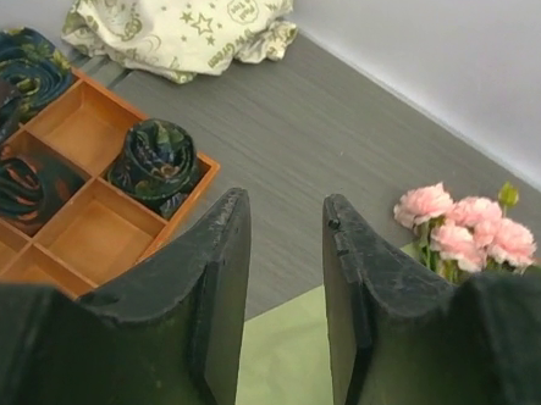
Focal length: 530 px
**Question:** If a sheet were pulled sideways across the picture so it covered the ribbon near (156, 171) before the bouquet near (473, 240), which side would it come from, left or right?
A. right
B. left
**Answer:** B

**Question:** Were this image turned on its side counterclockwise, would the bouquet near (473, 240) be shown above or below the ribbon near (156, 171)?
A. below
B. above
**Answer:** B

